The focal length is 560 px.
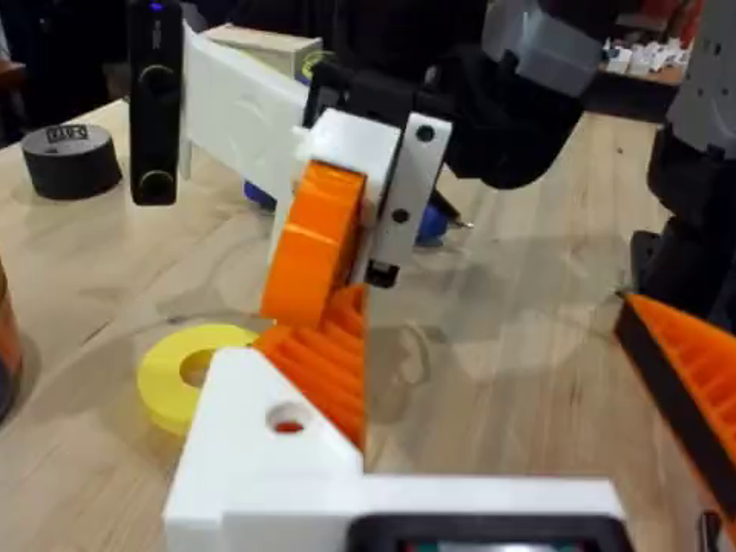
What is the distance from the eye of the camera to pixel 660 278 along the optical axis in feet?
1.48

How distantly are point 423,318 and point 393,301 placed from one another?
0.03 m

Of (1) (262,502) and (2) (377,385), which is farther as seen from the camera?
(2) (377,385)

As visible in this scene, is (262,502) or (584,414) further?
(584,414)

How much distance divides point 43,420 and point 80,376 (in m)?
0.04

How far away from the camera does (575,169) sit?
0.71 metres

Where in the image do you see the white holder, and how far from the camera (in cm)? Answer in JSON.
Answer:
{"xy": [256, 445], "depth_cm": 13.7}

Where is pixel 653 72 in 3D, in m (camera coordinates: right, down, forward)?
(0.761, -0.541, 1.505)

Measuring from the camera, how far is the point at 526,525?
0.337ft

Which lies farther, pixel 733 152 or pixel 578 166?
pixel 578 166

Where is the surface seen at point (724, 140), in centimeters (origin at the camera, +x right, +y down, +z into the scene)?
(22.4, -8.5, 35.6)

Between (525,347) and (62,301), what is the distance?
0.36m

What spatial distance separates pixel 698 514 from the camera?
0.33m

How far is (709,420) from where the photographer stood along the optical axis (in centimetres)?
15.6

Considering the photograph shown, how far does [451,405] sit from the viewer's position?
1.238ft

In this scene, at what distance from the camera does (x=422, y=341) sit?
429 mm

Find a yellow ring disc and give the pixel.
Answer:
[186,368]

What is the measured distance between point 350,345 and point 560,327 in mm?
331

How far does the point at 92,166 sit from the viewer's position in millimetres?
566
